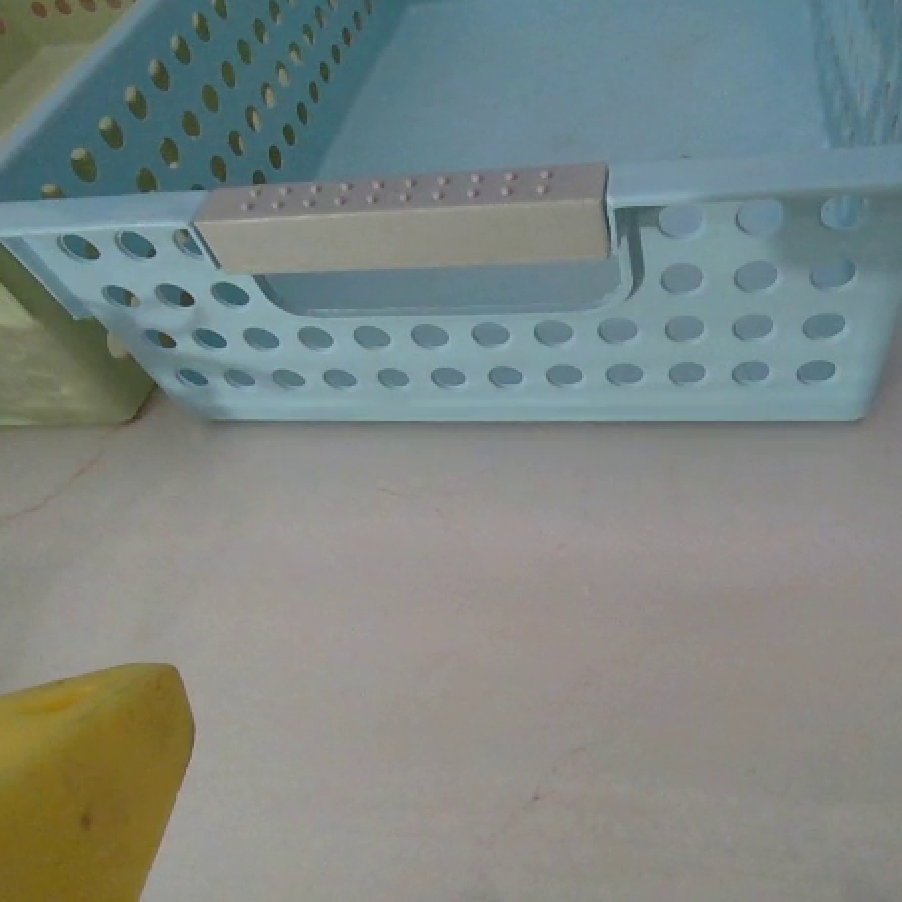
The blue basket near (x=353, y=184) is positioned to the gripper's left.
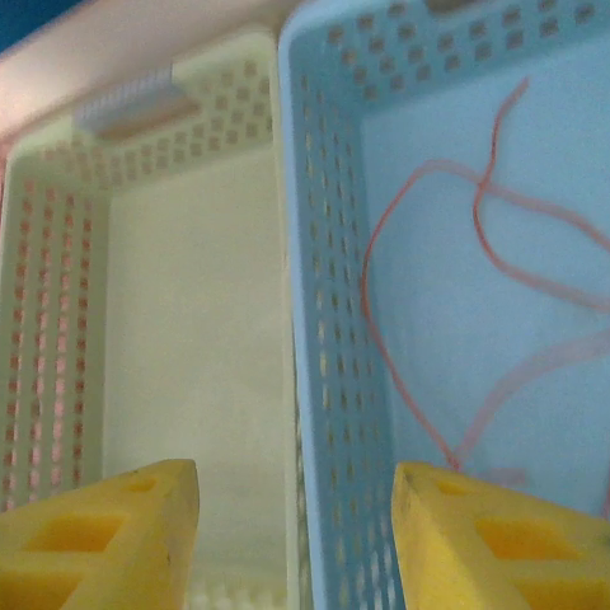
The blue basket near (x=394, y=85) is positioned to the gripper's right.
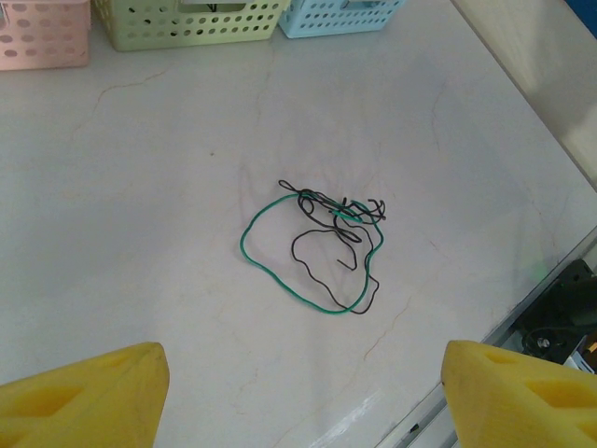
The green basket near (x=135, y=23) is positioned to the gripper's left.
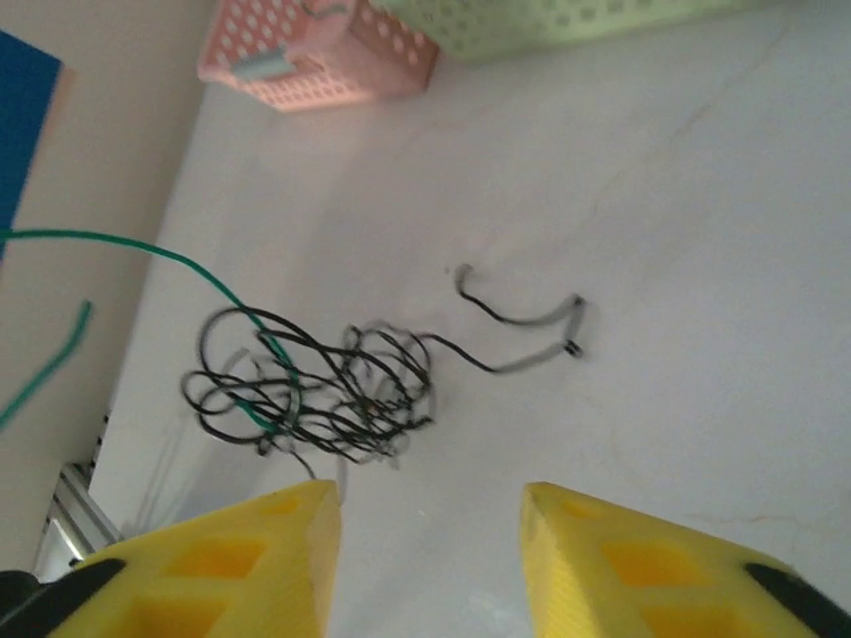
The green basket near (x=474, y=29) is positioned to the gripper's right.
